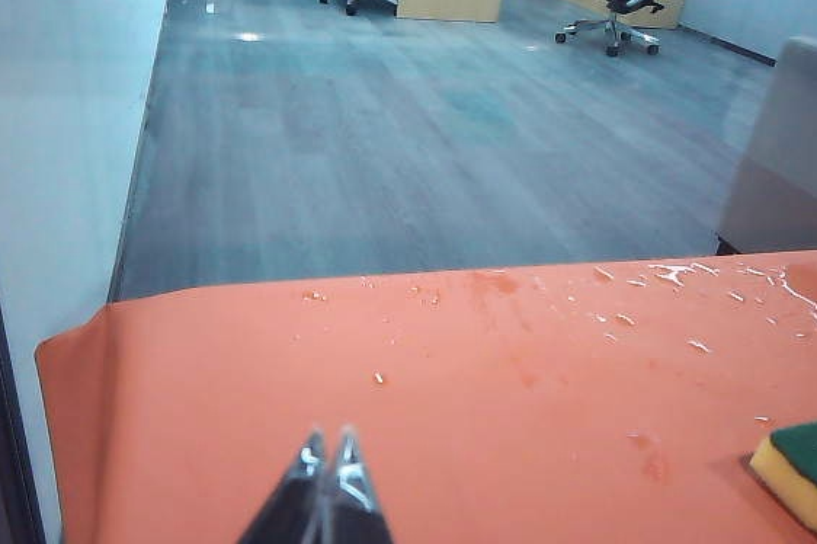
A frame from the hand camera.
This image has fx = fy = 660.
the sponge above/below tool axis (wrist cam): 21.0 cm down
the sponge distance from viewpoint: 34.6 cm
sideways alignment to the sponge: 22.0 cm right
